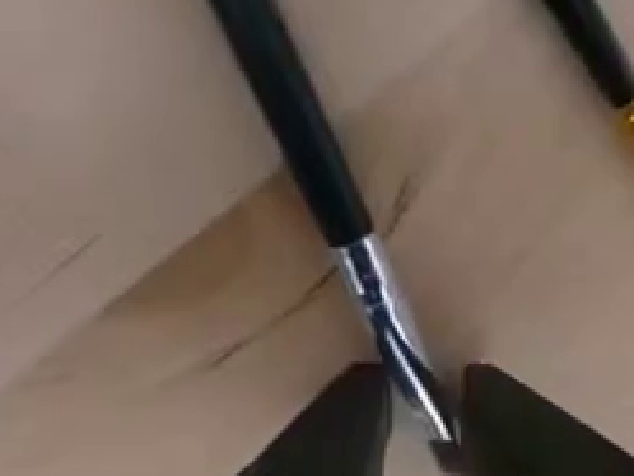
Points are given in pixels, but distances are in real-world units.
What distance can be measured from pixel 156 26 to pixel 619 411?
0.076 metres

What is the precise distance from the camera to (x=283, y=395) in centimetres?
10.4

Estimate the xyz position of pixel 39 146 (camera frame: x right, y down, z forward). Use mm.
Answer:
(-30, -10, 93)

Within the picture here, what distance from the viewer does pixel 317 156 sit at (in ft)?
0.307

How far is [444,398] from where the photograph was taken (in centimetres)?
10.6

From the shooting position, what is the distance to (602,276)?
0.103 meters

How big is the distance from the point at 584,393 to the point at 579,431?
1.13 inches

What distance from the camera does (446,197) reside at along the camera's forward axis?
0.098 metres

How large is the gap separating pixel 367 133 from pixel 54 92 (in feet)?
0.113

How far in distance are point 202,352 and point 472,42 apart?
0.049 metres

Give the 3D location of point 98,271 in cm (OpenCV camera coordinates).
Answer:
(-2.5, 0.4, 9.8)

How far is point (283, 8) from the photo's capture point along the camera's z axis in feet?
0.296

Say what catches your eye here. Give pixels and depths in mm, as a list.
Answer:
- black brush (271,70): 91 mm

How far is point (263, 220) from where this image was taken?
0.097 metres

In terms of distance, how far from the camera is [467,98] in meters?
0.094

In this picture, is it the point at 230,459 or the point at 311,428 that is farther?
the point at 230,459
